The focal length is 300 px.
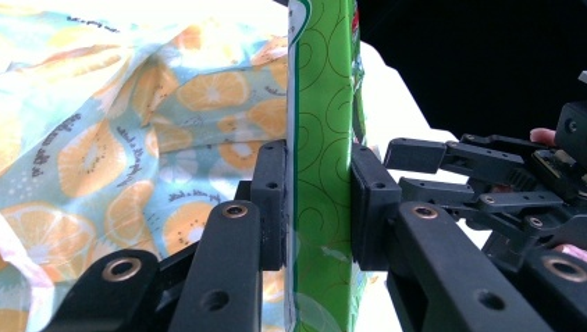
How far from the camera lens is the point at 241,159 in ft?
0.875

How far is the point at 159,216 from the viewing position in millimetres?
198

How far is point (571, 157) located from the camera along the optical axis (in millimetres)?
185

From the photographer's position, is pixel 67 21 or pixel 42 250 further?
pixel 67 21

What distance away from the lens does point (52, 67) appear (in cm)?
14.6

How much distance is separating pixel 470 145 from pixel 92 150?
24.2 cm

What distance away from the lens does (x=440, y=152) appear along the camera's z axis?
0.210 m

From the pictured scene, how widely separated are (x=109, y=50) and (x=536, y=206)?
0.250 meters

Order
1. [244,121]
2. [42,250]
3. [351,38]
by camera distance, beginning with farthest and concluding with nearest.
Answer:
1. [244,121]
2. [42,250]
3. [351,38]

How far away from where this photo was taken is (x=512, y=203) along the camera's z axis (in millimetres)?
165

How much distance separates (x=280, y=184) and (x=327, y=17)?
0.169ft

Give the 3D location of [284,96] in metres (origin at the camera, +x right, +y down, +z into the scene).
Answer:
(-0.007, -0.056, 0.242)

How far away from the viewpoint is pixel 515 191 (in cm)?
19.7

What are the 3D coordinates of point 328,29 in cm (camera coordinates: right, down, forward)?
(1.1, -4.1, 9.0)

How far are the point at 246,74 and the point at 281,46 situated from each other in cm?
3.3

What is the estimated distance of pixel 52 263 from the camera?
132 mm

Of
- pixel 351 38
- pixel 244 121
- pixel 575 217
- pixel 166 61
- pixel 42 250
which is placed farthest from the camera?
pixel 244 121

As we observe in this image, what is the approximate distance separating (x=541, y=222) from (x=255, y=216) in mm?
168

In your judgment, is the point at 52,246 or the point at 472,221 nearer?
the point at 52,246

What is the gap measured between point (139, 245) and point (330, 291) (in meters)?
0.138

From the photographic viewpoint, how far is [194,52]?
203 mm

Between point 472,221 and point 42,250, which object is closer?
point 42,250

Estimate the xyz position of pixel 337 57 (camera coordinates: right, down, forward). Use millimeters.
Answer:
(13, -33, 91)
